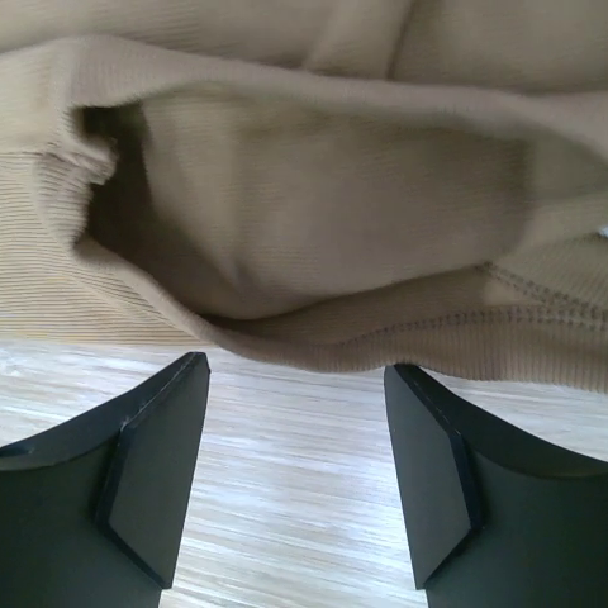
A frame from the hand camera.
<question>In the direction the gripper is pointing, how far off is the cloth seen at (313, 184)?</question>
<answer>That'd be 3.2 cm.</answer>
